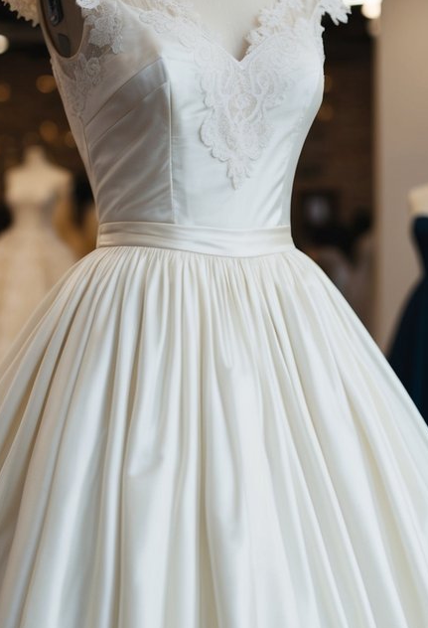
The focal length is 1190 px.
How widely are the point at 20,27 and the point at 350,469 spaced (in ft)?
31.6

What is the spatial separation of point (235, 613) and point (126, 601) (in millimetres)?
150

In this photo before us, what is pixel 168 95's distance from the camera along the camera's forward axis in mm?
1921

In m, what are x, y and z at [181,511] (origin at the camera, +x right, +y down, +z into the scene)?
(-0.05, 0.28, 1.72)

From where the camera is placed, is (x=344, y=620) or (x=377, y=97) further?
(x=377, y=97)

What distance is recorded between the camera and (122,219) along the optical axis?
203cm

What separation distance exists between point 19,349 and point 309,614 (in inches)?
26.5

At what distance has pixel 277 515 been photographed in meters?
1.76

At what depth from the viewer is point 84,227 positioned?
10080 millimetres

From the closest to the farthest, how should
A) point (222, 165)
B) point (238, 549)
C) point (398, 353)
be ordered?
point (238, 549)
point (222, 165)
point (398, 353)

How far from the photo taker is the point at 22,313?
314 inches

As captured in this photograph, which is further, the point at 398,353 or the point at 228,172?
the point at 398,353

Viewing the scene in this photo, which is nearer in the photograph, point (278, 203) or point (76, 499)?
point (76, 499)

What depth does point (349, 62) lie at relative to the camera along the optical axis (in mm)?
10908

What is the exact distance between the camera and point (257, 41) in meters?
2.01

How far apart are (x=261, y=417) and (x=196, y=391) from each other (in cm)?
11

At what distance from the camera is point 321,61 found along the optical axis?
214 cm

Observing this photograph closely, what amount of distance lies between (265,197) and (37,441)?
1.93 feet

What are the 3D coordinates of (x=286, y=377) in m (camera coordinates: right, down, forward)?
(0.11, 0.10, 1.90)

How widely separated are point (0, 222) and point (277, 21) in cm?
981

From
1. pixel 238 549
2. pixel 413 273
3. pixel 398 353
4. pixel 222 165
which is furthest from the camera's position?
pixel 413 273

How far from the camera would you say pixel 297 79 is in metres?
2.05

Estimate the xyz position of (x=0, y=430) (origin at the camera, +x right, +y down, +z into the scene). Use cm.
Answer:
(-34, 19, 190)
